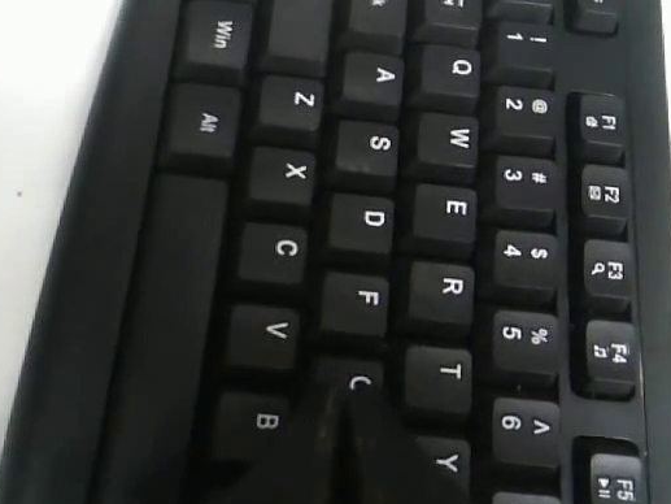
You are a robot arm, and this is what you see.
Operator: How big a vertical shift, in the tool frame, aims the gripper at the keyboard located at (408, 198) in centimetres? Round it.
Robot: 4 cm up
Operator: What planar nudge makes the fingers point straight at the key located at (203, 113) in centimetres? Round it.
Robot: 3 cm left, then 6 cm up
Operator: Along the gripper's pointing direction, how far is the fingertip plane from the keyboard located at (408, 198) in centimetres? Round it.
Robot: 4 cm
